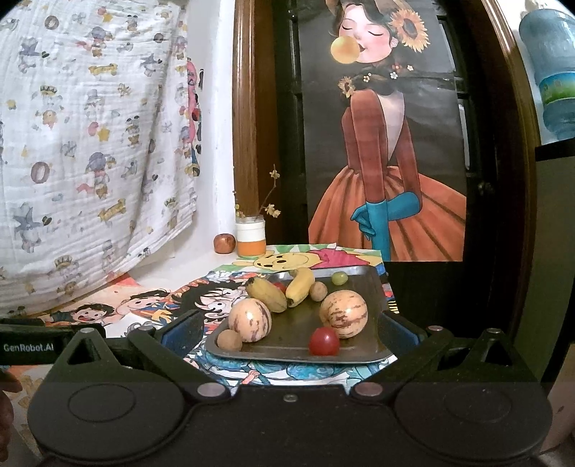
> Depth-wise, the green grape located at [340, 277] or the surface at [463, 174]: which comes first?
The green grape located at [340, 277].
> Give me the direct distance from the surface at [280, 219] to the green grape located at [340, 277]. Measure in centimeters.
Around 58.3 centimeters.
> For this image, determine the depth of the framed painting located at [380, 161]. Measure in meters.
Around 0.878 meters.
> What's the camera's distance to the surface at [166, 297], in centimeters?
Around 43.2 centimeters.
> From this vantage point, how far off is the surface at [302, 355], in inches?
Around 10.0 inches.
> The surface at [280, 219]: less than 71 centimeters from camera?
No.
